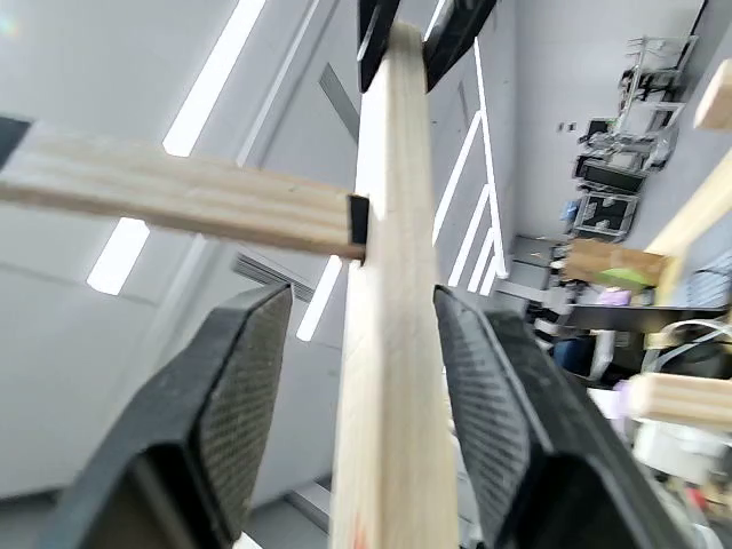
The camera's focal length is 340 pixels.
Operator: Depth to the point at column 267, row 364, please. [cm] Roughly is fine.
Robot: ~8 cm
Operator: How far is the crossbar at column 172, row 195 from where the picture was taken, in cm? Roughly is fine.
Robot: ~11 cm
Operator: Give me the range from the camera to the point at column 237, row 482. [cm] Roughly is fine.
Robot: ~7 cm
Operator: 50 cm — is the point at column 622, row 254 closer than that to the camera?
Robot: nope
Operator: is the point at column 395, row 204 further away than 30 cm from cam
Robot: nope
